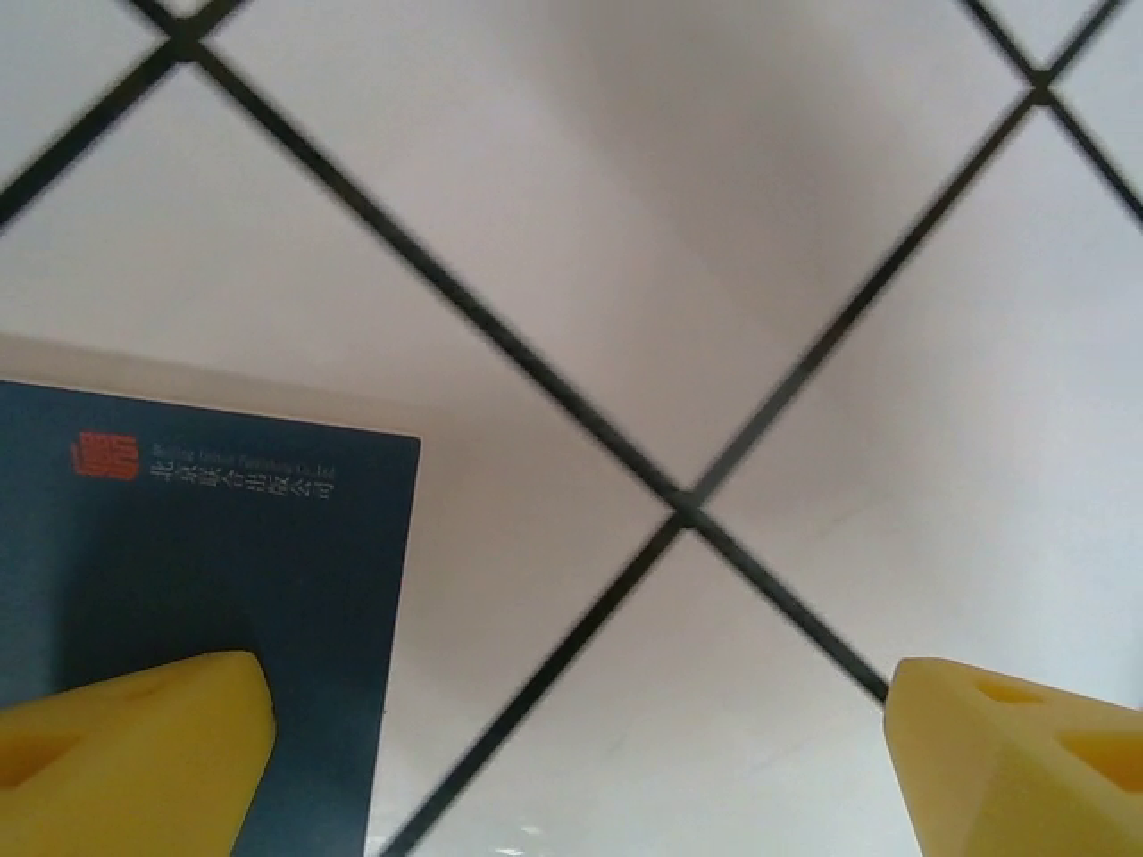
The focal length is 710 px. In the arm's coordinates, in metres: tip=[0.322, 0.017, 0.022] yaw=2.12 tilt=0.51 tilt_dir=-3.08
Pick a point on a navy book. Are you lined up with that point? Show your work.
Navy book: pixel (172, 531)
Going straight down, the gripper lands at: (551, 651)
Gap right in the picture ~ -0.053 m
Gap up in the picture ~ 0.021 m
Picture right, in the arm's axes = (cos(yaw), sin(yaw)) = (cos(2.12), sin(2.12)) = (-0.522, 0.853)
Picture up, in the arm's axes = (-sin(yaw), cos(yaw)) = (-0.853, -0.522)
Move = gap right * picture right + gap up * picture up = -0.053 * (-0.522, 0.853) + 0.021 * (-0.853, -0.522) = (0.010, -0.056) m
Goal = tip + move = (0.322, 0.017) + (0.010, -0.056) = (0.332, -0.039) m
Distance to move = sqrt(0.010**2 + (-0.056)**2) = 0.057 m
Lined up (within 0.02 m)? 0.057 >= 0.02, so no
